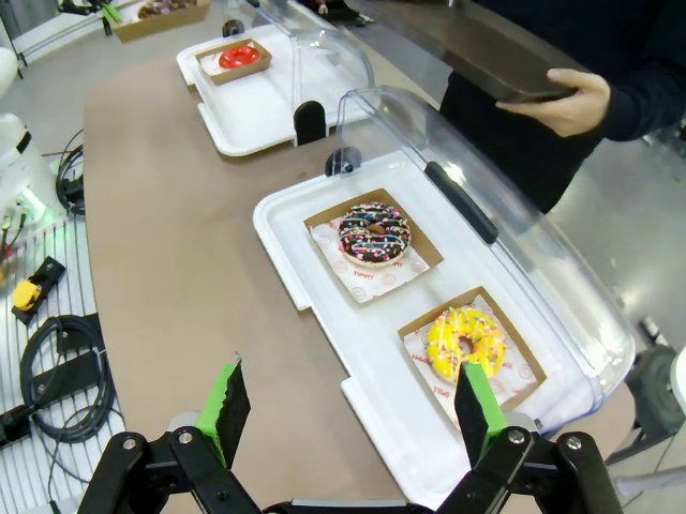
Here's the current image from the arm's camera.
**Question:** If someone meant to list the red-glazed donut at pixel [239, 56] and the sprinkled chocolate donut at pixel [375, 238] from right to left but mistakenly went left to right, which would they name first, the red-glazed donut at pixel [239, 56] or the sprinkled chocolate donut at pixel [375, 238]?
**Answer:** the red-glazed donut

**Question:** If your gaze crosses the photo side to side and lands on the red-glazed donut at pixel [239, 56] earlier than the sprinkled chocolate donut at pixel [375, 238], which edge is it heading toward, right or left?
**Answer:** right

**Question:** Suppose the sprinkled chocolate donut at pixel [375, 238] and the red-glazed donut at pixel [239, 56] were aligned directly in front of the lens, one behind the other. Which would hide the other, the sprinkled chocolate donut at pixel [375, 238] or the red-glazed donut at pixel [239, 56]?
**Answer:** the sprinkled chocolate donut

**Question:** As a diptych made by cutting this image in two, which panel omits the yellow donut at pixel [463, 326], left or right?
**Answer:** left

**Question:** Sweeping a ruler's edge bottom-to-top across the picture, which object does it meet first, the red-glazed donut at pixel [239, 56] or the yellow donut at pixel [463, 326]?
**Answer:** the yellow donut

